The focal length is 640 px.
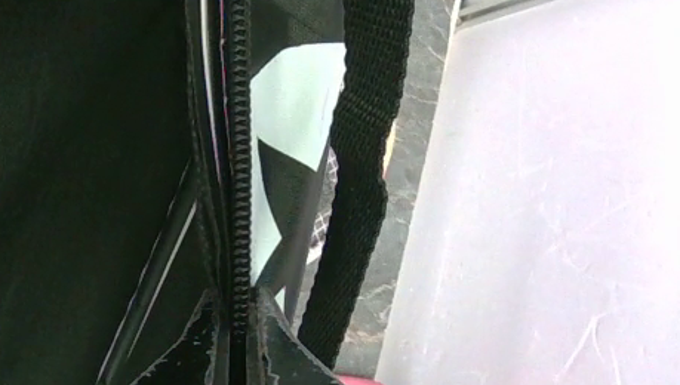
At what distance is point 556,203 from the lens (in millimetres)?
507

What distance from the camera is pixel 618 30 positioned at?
52.6 centimetres

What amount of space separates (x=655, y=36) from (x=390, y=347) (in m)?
0.300

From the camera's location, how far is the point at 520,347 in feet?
1.579

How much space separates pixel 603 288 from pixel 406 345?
0.154 metres

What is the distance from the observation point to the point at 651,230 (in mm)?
453

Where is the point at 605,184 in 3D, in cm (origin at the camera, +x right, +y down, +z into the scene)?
(18.6, -0.5, 48.7)

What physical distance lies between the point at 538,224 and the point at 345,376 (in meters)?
0.187

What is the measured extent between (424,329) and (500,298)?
68 mm

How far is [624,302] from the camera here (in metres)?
0.447

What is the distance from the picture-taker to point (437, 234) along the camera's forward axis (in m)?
0.562

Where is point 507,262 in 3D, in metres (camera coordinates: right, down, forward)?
(0.126, 0.055, 0.514)

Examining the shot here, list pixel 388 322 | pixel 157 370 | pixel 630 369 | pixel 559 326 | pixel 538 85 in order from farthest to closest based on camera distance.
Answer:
pixel 538 85 > pixel 388 322 > pixel 559 326 > pixel 630 369 > pixel 157 370

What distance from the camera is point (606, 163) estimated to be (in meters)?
0.492

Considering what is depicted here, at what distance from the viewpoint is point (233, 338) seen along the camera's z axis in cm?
10.6

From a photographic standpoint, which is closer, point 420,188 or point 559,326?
point 559,326

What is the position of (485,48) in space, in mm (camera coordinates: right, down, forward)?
(128, -130, 611)

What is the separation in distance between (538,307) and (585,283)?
37 millimetres

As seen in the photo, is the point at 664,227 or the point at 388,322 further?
the point at 388,322

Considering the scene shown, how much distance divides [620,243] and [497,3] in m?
0.257

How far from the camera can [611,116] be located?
504 millimetres

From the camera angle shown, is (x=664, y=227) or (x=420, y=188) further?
(x=420, y=188)

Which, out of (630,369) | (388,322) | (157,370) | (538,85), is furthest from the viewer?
(538,85)
